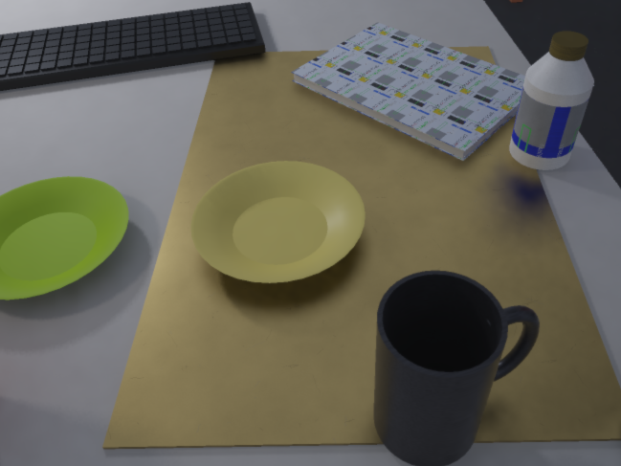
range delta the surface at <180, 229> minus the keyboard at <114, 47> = -21.4 cm
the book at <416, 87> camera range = 64.9 cm
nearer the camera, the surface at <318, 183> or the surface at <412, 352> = the surface at <412, 352>
